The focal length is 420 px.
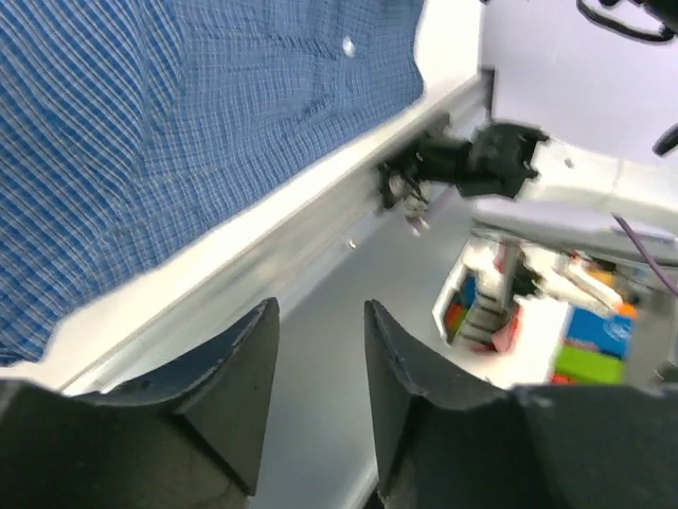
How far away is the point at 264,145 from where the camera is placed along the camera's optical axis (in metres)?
0.318

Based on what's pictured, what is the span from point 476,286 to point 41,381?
914 mm

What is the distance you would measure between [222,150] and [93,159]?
0.292 feet

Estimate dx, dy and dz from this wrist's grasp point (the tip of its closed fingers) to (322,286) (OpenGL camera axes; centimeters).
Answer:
(-1.0, -1.2, -30.0)

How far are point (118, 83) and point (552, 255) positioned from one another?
58.77 inches

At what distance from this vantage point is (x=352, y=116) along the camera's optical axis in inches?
15.91

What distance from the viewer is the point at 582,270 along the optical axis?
1389mm

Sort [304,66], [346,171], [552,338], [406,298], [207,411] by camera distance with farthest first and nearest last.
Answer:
1. [552,338]
2. [406,298]
3. [346,171]
4. [304,66]
5. [207,411]

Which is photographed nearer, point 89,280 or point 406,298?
point 89,280

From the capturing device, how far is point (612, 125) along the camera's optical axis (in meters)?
0.685

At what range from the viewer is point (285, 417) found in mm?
452

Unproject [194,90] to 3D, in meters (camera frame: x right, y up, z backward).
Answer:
(-0.088, 0.104, -0.256)

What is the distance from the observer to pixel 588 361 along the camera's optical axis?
2.724m

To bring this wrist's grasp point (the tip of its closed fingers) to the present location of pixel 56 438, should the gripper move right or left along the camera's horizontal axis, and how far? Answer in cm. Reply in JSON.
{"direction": "left", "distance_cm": 2.1}

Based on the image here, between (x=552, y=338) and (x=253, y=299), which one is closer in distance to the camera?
(x=253, y=299)

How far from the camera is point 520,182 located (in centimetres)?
46.2

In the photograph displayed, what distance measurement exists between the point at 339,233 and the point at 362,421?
1.095ft

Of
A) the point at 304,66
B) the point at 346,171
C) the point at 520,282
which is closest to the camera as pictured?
the point at 304,66

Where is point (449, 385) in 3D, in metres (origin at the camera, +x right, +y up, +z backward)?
(0.020, -0.022, -0.074)

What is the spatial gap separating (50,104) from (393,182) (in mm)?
378

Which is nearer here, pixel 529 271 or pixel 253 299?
pixel 253 299

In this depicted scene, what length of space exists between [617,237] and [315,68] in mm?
683

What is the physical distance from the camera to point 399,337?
10.4 cm

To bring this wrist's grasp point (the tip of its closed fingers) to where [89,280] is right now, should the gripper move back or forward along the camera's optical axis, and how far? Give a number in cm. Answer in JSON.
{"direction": "forward", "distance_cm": 8.3}

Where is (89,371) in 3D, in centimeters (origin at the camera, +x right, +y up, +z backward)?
(-15.2, -6.9, -25.3)

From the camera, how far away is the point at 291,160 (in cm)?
35.0

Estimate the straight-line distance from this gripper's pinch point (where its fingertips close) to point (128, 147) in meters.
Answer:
0.157
